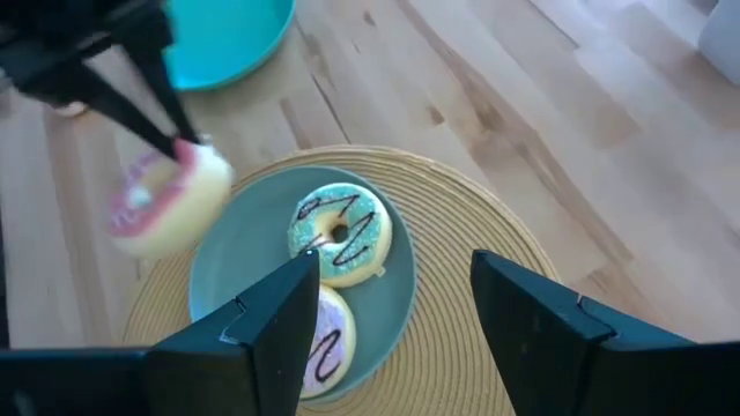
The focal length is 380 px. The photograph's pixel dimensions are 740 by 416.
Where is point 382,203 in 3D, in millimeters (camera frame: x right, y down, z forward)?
(12, -3, 304)

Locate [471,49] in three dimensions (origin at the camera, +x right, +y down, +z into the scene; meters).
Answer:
(0.102, -0.156, 0.367)

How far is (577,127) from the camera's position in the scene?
32.1 centimetres

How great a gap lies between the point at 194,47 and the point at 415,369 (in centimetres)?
40.5

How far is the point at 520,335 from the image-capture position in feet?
0.264

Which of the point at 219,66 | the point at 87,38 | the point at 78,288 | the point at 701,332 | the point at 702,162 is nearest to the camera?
the point at 87,38

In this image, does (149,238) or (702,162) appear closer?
(149,238)

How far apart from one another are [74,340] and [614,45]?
1.824ft

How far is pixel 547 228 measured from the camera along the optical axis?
0.971 feet

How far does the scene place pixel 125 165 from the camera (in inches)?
15.33

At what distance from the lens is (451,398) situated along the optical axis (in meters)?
0.265

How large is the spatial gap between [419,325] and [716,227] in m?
0.231

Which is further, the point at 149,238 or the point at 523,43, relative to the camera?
the point at 523,43

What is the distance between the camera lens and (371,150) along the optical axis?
342mm

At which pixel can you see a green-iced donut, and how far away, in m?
(341, 235), 0.305 m

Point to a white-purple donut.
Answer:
(317, 346)

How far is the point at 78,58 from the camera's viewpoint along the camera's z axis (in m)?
0.168

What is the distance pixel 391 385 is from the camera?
27.4cm

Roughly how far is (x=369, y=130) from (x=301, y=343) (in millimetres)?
290
